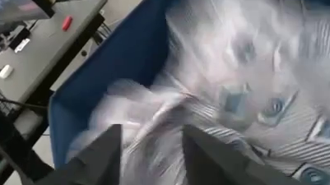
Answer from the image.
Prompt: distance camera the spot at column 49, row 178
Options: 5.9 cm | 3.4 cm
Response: 5.9 cm

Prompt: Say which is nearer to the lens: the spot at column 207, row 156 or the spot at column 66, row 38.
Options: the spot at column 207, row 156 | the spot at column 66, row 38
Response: the spot at column 207, row 156

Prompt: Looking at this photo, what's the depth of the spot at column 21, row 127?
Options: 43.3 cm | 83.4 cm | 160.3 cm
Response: 83.4 cm

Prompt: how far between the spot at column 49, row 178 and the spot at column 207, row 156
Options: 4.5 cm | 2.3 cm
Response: 4.5 cm

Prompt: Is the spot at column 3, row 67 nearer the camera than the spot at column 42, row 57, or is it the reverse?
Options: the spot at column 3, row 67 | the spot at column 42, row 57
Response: the spot at column 42, row 57

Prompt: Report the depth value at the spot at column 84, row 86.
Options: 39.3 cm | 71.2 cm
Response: 39.3 cm

